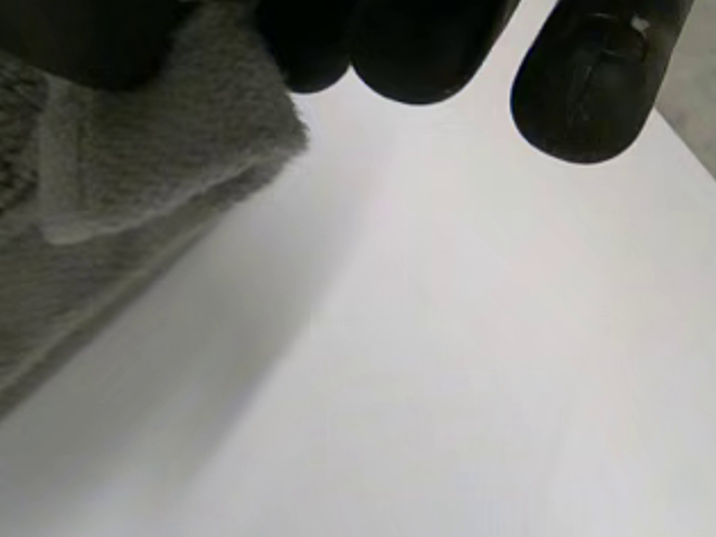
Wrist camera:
> depth from camera for the spot at pixel (646, 309)
(in mm) Roughly is fine.
419 millimetres
> Depth of the spot at pixel (327, 440) from the viewer, in mm? Roughly is fine.
243 millimetres
> The spot at pixel (397, 470) from the spot at pixel (384, 284), distance, in mm? Roughly is fine.
59 millimetres
> Distance of the spot at pixel (397, 470) from the lens, in mm? Roughly is fine.
258 millimetres
> Of the two, the spot at pixel (384, 284) and the spot at pixel (132, 449), which one is farther back?
The spot at pixel (384, 284)
> how about the spot at pixel (612, 350), is it farther than 200 millimetres from the camera
Return a boolean.
True
> How far off is the spot at pixel (665, 107) from whoever took this picture, in mm? Roughly is fine.
578 millimetres
